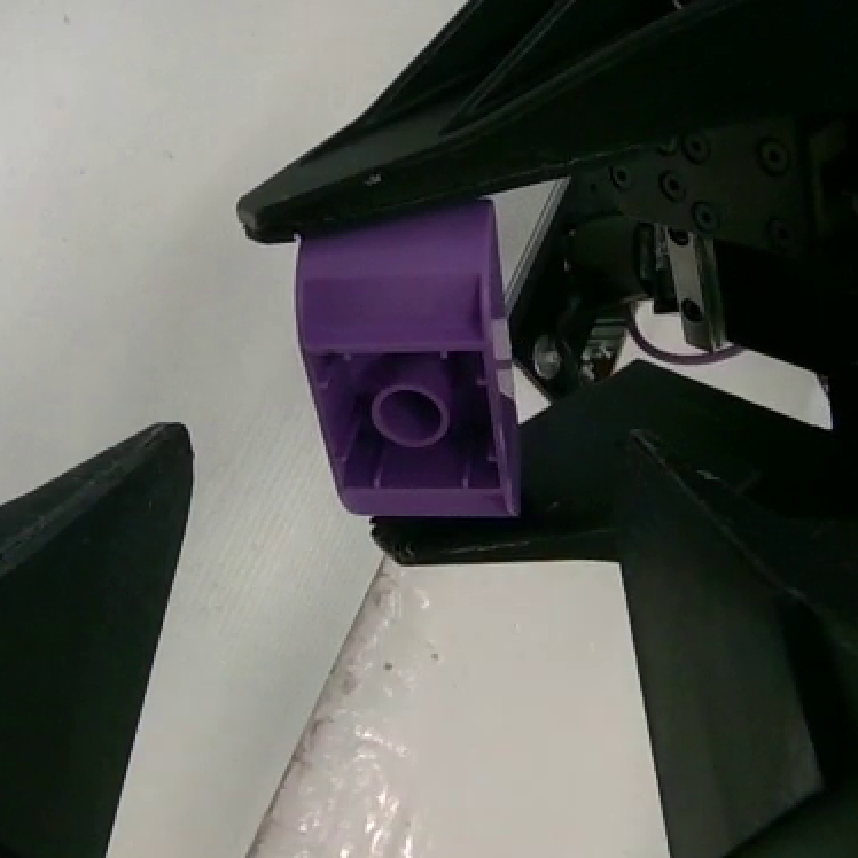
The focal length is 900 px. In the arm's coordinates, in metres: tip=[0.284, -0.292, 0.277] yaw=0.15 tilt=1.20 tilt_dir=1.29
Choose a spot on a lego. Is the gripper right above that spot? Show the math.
Lego: pixel (393, 331)
Going straight down, the gripper lands at: (345, 447)
Offset right in the image ≈ -0.006 m (as if seen from straight overhead; perspective puts the point's pixel right of the landing spot)
Offset up in the image ≈ 0.018 m
Image right, in the arm's axes = (cos(yaw), sin(yaw)) = (cos(0.15), sin(0.15)) = (0.989, 0.149)
Image up, in the arm's axes = (-sin(yaw), cos(yaw)) = (-0.149, 0.989)
Move = offset right × image right + offset up × image up = -0.006 × (0.989, 0.149) + 0.018 × (-0.149, 0.989) = (-0.009, 0.017) m
Target = tip + move = (0.284, -0.292) + (-0.009, 0.017) = (0.275, -0.275) m
Length of the move = √((-0.009)² + 0.017²) = 0.019 m
Lined up (within 0.02 m)? 0.019 < 0.02, so yes
